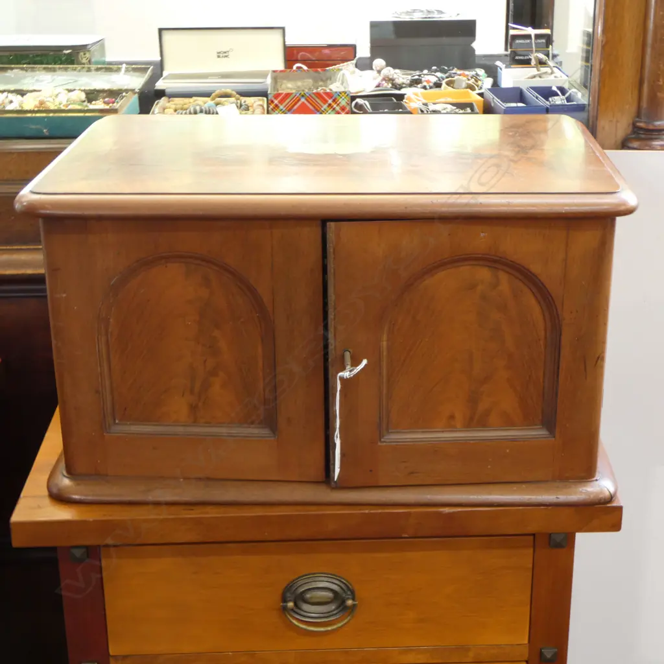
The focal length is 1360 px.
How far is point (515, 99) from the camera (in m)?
1.938
